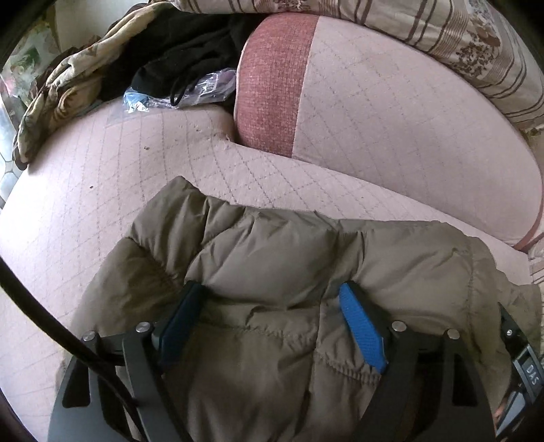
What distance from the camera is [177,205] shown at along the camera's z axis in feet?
0.413

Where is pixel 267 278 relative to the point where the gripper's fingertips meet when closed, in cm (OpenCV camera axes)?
(-0.2, -0.7, -1.9)

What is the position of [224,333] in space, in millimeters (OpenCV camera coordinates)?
(-26, 59, 105)

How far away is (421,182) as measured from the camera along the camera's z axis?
0.249 m

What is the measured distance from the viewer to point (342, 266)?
12.1 centimetres

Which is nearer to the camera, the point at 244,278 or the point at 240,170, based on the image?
the point at 244,278

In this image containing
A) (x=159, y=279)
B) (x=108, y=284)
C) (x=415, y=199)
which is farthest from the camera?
(x=415, y=199)

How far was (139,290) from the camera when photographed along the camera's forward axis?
97 millimetres

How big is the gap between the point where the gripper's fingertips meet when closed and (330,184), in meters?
0.181

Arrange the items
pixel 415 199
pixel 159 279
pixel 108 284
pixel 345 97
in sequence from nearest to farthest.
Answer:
pixel 108 284, pixel 159 279, pixel 345 97, pixel 415 199

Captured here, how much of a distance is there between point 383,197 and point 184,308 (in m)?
0.279

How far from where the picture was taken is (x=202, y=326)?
4.18 inches

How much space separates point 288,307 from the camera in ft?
0.378

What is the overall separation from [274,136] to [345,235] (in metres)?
0.202

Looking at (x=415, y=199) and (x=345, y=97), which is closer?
(x=345, y=97)

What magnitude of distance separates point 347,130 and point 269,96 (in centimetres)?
11.1

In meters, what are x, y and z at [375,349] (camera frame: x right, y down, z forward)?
(0.041, 0.048, 0.064)

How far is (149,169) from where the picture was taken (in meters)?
0.229

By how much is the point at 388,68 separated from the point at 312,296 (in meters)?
0.277

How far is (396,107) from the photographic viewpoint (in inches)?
7.65

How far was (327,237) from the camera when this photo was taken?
11.9 centimetres

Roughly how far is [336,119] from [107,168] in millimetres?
317

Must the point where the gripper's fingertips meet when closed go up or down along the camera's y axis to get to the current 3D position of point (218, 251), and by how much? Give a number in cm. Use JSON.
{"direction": "up", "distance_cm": 2.1}

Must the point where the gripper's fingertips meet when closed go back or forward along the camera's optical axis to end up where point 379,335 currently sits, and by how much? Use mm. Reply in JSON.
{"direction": "back", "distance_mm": 64}

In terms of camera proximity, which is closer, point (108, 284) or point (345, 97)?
point (108, 284)

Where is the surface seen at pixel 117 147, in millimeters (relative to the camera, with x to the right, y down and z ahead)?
(-233, -122, 236)

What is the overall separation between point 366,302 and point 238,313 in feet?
0.228
